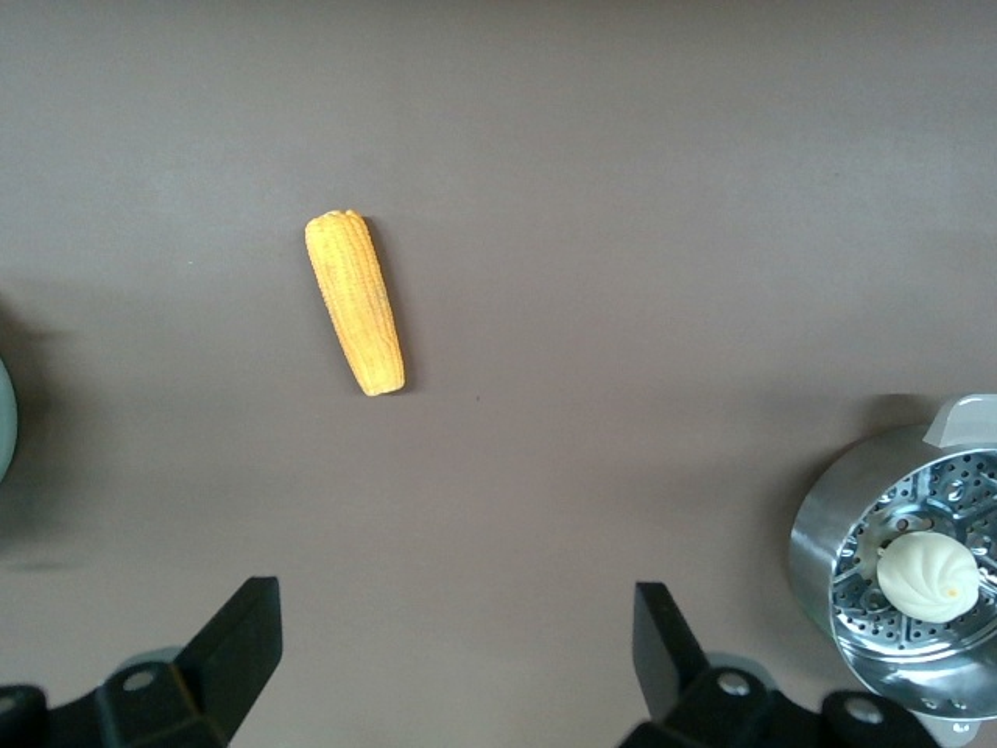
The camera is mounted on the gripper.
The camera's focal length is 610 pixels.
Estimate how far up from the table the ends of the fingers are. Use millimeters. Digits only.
382
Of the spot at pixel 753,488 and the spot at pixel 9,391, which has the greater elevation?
spot at pixel 9,391
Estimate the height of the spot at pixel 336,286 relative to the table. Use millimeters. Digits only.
46
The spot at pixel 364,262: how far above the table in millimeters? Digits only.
38
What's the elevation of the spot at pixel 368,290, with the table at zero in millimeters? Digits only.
40
